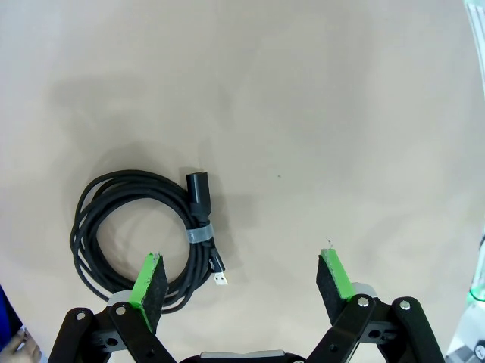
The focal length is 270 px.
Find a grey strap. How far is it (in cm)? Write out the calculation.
Position in the image: (199, 234)
Opposite edges: (188, 237), (213, 230)
Apparent span = √((213 - 188)² + (237 - 230)²) = 26 px
True span ≈ 1.9 cm
Distance = focal length · true span / apparent span = 270 · 1.9 / 26 = 19.7 cm
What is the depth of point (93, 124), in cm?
19.5
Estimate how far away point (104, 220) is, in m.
0.217
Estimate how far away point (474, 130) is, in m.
0.205
